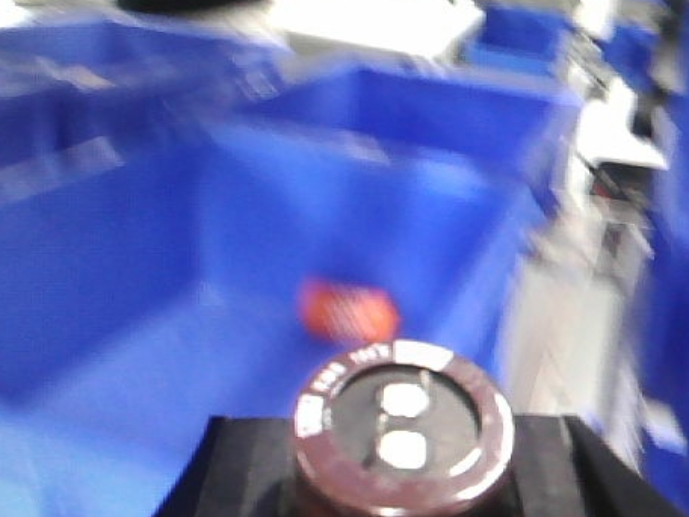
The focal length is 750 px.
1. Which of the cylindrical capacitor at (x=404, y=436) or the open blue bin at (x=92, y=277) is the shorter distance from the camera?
The closer one is the cylindrical capacitor.
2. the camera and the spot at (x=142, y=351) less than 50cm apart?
no
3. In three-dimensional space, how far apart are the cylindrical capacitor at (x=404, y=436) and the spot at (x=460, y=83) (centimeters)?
It comes to 90.1cm.
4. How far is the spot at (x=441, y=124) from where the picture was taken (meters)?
It's about 0.979m away.
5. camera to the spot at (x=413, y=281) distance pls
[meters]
About 0.657m.
